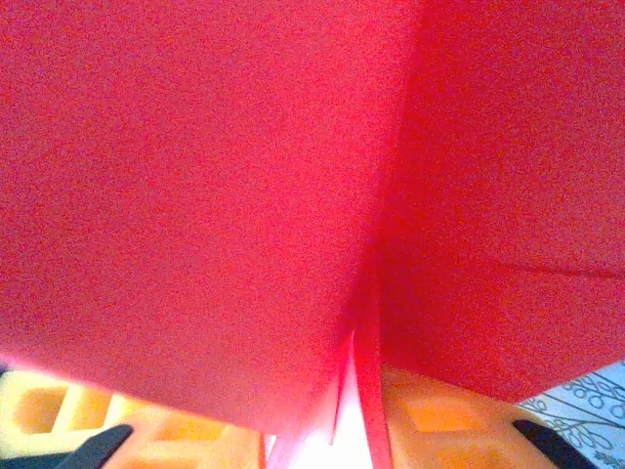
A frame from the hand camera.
From the viewpoint of this photo, the spot at pixel [390, 394] is 7.2 cm away.
The image puts the spot at pixel [544, 345] at a depth of 7.7 cm.
From where the picture was taken, the spot at pixel [421, 304] is about 7.6 cm away.
Judging by eye, the spot at pixel [491, 442] is 5.8 cm from the camera.
